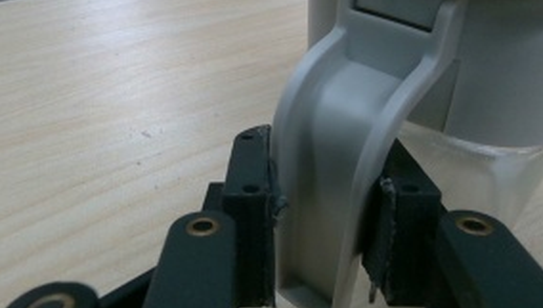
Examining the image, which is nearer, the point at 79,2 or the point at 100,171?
the point at 100,171

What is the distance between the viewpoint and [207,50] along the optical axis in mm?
248

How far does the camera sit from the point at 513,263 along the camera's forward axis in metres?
0.06

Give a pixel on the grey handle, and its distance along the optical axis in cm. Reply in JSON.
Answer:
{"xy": [333, 178], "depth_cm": 8.4}

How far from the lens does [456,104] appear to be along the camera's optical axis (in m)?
0.08

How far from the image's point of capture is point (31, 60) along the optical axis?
251mm

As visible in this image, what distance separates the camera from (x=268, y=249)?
8.0 centimetres

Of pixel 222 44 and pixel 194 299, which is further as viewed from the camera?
pixel 222 44

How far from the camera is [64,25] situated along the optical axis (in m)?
0.28

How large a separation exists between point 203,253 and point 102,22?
0.26m

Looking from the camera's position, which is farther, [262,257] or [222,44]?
[222,44]

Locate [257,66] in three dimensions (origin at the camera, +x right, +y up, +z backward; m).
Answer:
(-0.008, 0.050, -0.234)

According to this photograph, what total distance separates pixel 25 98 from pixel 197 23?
112mm

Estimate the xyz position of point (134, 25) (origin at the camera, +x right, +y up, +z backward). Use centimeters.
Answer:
(-9.2, 8.6, -27.5)

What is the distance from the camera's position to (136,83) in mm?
229

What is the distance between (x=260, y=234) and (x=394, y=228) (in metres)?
0.03

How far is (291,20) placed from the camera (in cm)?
26.8
